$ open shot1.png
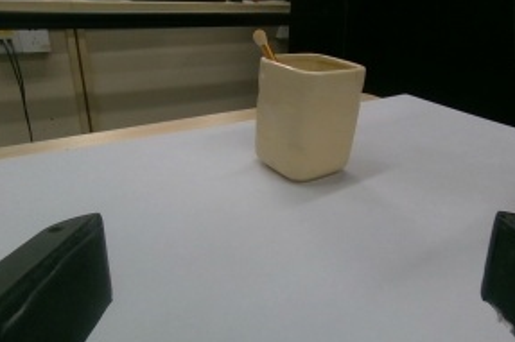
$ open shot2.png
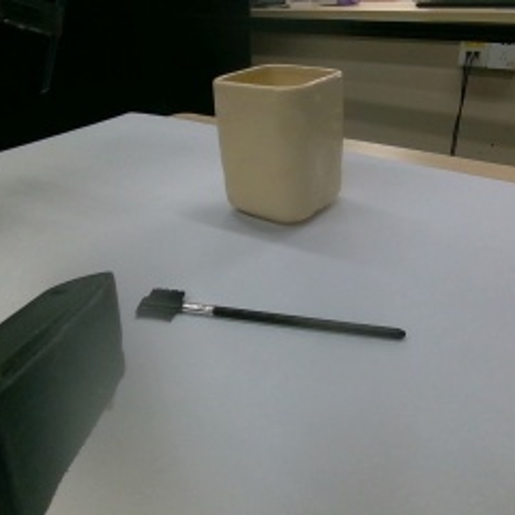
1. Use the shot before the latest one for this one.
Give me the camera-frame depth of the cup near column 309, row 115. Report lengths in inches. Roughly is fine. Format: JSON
{"answer_in": 14}
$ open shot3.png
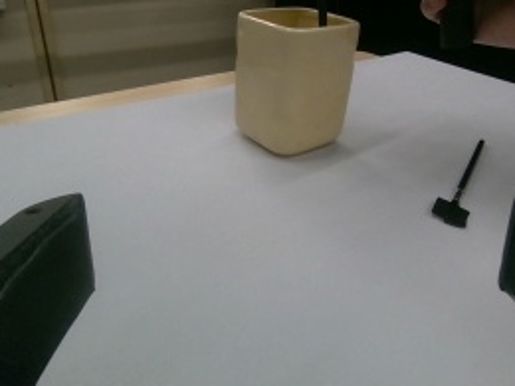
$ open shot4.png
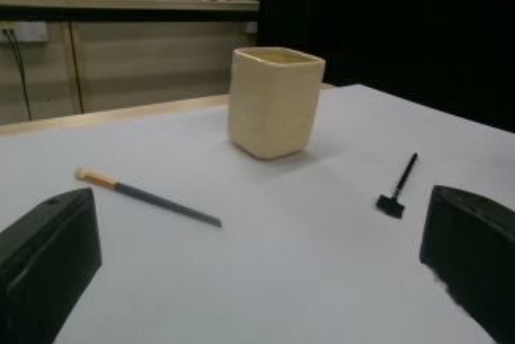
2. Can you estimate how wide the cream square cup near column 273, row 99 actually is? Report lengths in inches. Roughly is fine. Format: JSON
{"answer_in": 4}
